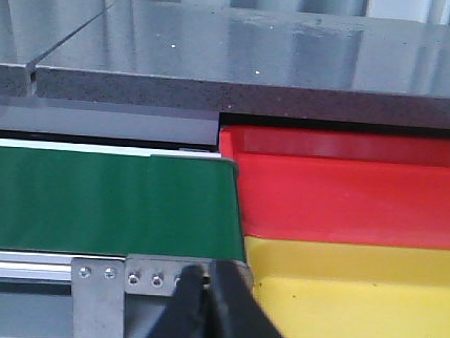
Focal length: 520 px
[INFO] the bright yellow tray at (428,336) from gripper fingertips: 31.4 cm
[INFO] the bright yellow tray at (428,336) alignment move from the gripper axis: 15.5 cm to the right, 17.6 cm down
